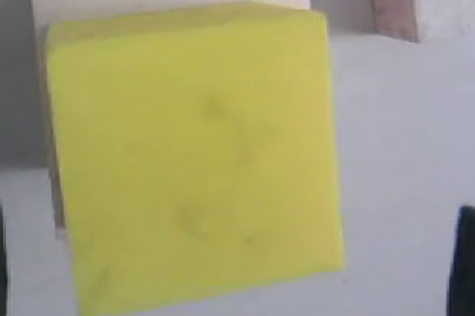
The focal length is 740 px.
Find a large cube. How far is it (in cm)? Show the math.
Location: (194, 112)
Opposite edges: (59, 171), (334, 140)
Apparent size = √((334 - 59)² + (171 - 140)²) = 277 px
Physical size ≈ 5.8 cm
Depth = focal length · physical size / apparent size = 740 · 5.8 / 277 = 15.5 cm
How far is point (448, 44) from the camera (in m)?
0.319
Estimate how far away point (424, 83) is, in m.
0.319
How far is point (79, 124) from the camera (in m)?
0.150
